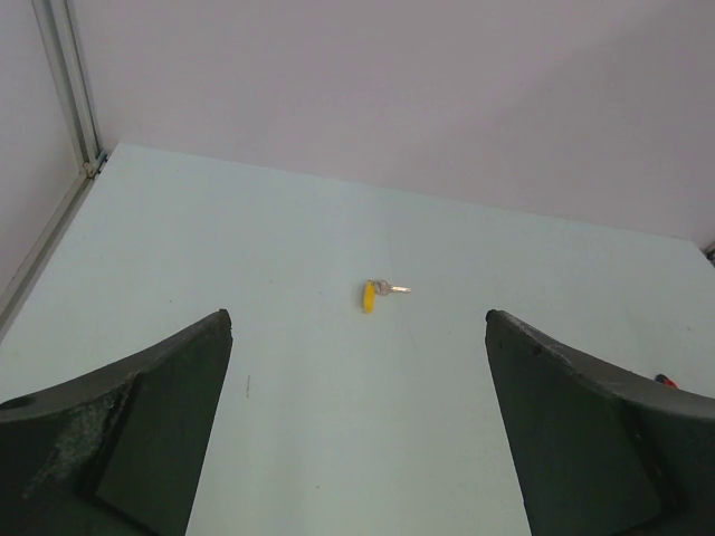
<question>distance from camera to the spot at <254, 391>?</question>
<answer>Close to 0.451 m.</answer>
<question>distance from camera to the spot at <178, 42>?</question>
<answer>Close to 0.550 m.</answer>
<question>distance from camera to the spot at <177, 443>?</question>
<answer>Close to 0.107 m.</answer>
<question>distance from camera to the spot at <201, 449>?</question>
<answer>Close to 0.123 m.</answer>
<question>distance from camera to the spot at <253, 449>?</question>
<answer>Close to 0.414 m.</answer>
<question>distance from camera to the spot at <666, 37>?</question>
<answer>Close to 0.579 m.</answer>
